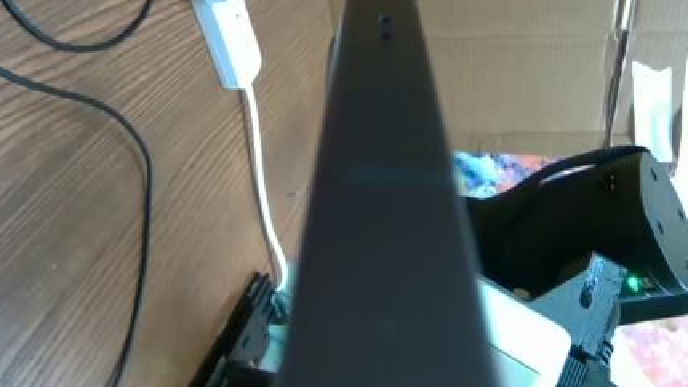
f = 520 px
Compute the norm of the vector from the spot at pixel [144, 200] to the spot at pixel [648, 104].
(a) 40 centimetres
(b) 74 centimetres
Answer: b
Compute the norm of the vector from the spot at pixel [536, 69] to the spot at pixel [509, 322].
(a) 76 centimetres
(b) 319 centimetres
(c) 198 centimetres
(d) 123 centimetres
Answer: a
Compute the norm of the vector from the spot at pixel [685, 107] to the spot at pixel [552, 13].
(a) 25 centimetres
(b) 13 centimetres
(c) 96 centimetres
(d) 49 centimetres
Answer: a
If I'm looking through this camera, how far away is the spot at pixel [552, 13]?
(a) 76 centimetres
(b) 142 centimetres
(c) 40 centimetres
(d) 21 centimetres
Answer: a
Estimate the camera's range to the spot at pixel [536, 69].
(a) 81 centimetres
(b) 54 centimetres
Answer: a
